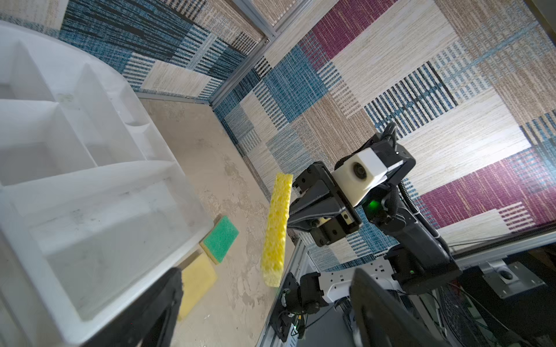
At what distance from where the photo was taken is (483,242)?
0.67 meters

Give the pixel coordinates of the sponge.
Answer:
(275, 232)

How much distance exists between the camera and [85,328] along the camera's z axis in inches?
4.31

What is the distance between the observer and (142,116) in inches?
10.73

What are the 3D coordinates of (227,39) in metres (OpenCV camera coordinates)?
(-0.142, -0.410, 0.660)

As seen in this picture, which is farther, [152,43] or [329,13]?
[329,13]

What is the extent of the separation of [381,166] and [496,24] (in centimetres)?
72.3

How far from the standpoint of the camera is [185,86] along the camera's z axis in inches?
28.30

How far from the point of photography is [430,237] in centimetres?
33.7

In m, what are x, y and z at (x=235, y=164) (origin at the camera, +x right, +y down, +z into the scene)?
(-0.137, -0.014, 0.792)

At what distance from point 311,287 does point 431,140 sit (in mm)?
604

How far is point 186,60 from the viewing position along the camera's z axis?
2.038 ft

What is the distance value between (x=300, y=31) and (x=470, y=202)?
827 mm

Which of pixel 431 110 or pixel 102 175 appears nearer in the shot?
pixel 102 175

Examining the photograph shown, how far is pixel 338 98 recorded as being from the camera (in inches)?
28.92

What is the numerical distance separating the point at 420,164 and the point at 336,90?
1.264ft

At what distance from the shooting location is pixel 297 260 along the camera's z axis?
31.04 inches

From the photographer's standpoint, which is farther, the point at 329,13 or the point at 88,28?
the point at 329,13
